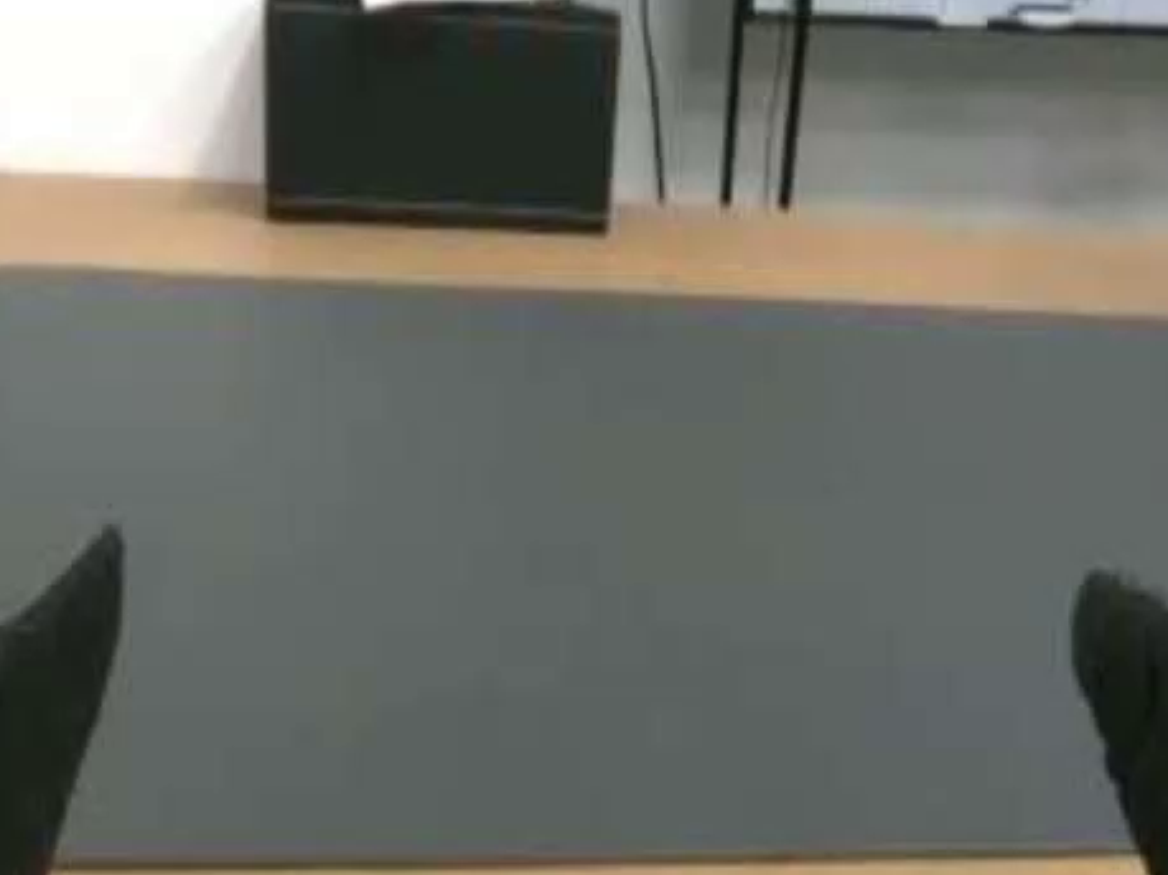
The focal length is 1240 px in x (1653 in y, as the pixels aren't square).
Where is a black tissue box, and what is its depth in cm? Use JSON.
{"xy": [461, 113], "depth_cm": 68.6}
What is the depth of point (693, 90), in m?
2.890
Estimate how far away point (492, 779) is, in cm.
25.5
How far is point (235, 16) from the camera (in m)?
0.776
